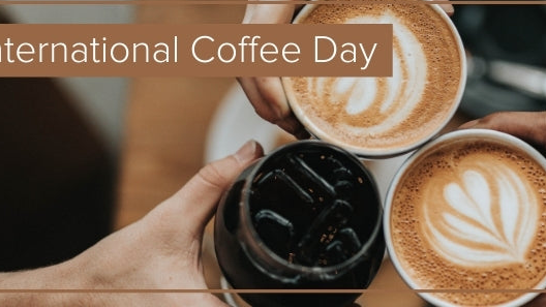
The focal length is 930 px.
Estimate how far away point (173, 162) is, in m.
0.588
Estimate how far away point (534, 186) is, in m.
0.485
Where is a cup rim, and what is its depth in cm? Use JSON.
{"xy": [297, 266], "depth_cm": 43.6}
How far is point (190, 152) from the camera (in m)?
0.592
